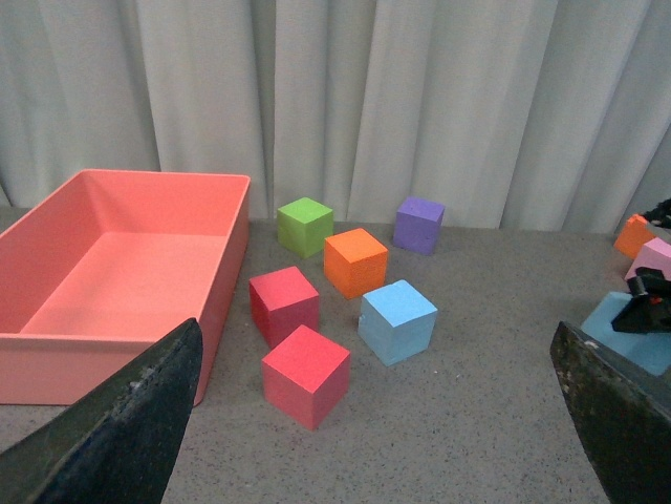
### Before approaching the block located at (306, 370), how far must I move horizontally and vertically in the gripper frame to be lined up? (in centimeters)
Shift 3.5 centimeters to the left and 20.5 centimeters down.

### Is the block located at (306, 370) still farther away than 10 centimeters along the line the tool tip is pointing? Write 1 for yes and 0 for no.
1

